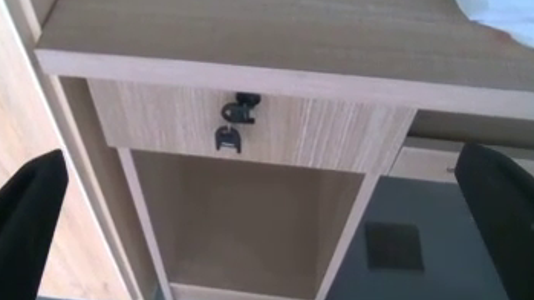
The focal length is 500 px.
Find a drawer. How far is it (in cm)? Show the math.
Location: (162, 120)
Opposite edges: (98, 110), (383, 139)
Size in pixels = sqrt((383 - 98)^2 + (139 - 110)^2) = 286 px
Real size: about 27.5 cm
Depth = focal length * real size / size in pixels = 500 * 27.5 / 286 = 48.1 cm
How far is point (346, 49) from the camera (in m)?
0.407
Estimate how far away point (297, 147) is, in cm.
49.9
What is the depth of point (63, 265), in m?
0.825
